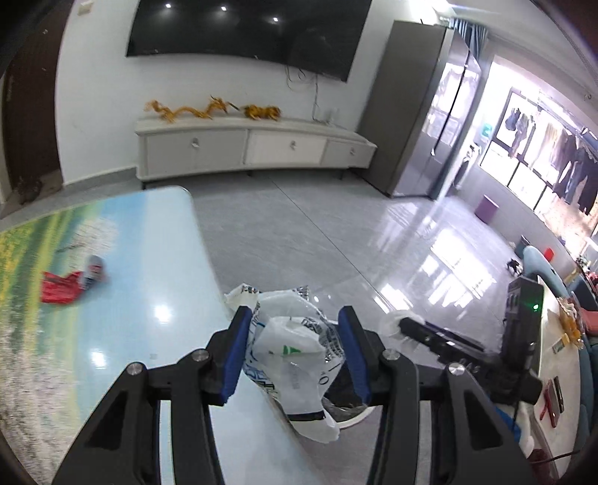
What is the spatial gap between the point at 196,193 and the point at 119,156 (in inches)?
24.53

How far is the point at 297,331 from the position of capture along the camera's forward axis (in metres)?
0.10

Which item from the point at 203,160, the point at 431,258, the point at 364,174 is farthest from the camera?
the point at 364,174

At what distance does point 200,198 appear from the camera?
47.66 inches

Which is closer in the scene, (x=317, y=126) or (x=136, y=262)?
(x=136, y=262)

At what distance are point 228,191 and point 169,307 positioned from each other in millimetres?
1214

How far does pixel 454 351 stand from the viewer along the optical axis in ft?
0.48

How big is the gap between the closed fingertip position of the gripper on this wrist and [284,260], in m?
0.89

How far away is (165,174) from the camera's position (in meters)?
1.07

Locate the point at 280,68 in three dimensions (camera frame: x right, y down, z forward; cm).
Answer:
(-10.9, -126.0, 120.6)

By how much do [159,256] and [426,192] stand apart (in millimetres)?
2715

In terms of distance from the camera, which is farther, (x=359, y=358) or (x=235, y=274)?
(x=235, y=274)

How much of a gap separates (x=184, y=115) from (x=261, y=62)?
24.26 inches

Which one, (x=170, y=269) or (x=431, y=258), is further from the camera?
(x=431, y=258)

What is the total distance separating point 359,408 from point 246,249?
0.80m

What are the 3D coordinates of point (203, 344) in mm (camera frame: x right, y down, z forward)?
(-97, 97, 213)

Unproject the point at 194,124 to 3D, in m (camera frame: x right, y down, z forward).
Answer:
(-0.531, -0.668, 0.988)

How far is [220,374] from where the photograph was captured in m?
0.07

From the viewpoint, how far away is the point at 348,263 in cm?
111.7

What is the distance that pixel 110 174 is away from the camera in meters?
1.06

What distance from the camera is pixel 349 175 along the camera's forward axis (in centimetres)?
208.7

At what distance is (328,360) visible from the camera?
0.359ft

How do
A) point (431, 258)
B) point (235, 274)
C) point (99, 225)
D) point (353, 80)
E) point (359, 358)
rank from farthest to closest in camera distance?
point (353, 80) > point (431, 258) > point (235, 274) > point (99, 225) > point (359, 358)

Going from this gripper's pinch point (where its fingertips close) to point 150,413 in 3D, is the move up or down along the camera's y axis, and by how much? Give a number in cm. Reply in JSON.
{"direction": "down", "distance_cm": 1.9}

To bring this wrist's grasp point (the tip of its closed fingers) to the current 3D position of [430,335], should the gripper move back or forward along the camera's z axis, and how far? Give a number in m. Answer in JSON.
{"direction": "forward", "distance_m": 0.056}

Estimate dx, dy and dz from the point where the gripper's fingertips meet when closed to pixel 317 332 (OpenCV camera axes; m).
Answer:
(0.011, 0.006, -0.018)

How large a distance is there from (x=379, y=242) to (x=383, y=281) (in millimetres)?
328
